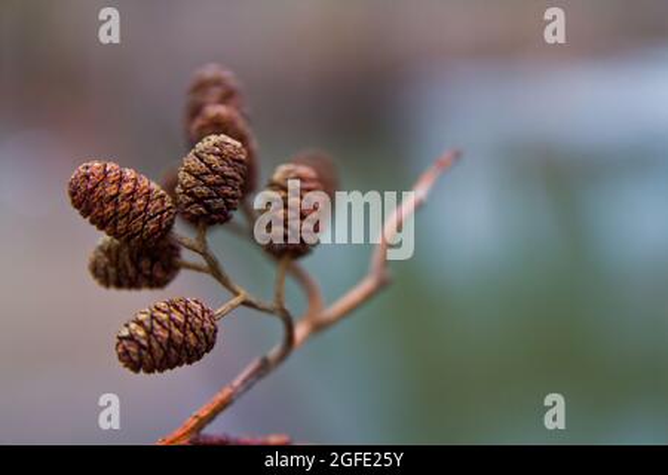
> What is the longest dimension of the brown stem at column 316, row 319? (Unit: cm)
7.3 cm
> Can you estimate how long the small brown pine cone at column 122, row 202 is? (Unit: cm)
1.6 cm
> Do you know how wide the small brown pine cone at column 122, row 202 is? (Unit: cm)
0.9 cm
